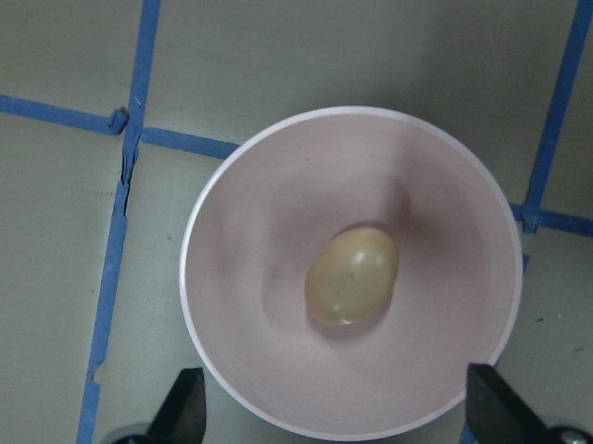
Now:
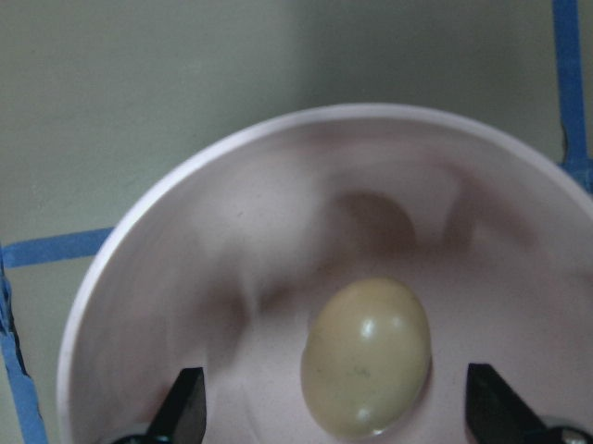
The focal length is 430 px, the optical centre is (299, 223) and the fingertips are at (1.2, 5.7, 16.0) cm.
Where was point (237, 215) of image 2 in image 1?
[306, 159]
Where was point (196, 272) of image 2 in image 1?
[268, 186]
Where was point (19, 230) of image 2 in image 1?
[159, 120]
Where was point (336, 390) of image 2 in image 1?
[326, 288]
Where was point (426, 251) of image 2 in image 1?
[414, 227]
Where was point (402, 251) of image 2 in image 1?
[398, 222]
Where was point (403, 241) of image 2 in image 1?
[400, 216]
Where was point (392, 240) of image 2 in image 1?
[393, 213]
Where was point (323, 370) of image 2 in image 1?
[323, 274]
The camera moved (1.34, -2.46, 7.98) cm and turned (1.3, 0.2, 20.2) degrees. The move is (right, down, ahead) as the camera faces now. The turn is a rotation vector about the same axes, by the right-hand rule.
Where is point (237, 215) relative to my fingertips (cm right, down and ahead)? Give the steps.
Match in image 1: (306, 159)
Lens distortion: small
Without the rotation = (306, 159) rotated by (-1.3, -0.2, -20.2) degrees = (284, 171)
Disparity in x = 284 - 237 = 47 px
Pixels from centre = 284 - 299 = -15 px
Depth = (focal length * move right - pixels from centre * move ahead) / disparity = (430 * 1.34 - (-15) * 7.98) / 47 = (576.2 - (-119.7)) / 47 = 695.9 / 47 = 14.8 cm
Right of the camera = (x - centre x) * depth / focal length = (237 - 299) * 14.8 / 430 = -2.1 cm
Down from the camera = (y - centre y) * depth / focal length = (215 - 223) * 14.8 / 430 = -0.3 cm
Offset = (right, down, depth) - fingertips = (-2.1, -0.3, 14.8) - (1.2, 5.7, 16.0) = (-3.3, -6.0, -1.2) cm
Between the fingers? no
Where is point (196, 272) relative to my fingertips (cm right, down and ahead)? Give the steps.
Match in image 1: (268, 186)
Lens distortion: small
Without the rotation = (268, 186) rotated by (-1.3, -0.2, -20.2) degrees = (257, 209)
Disparity in y = 209 - 272 = -63 px
Pixels from centre = 209 - 223 = -14 px
Depth = (focal length * move down - pixels from centre * move ahead) / disparity = (430 * (-2.46) - (-14) * 7.98) / (-63) = (-1057.8 - (-111.72)) / (-63) = -946.08 / (-63) = 15.0 cm
Right of the camera = (x - centre x) * depth / focal length = (196 - 299) * 15.0 / 430 = -3.6 cm
Down from the camera = (y - centre y) * depth / focal length = (272 - 223) * 15.0 / 430 = 1.7 cm
Offset = (right, down, depth) - fingertips = (-3.6, 1.7, 15.0) - (1.2, 5.7, 16.0) = (-4.8, -4.0, -1.0) cm
Between the fingers? no
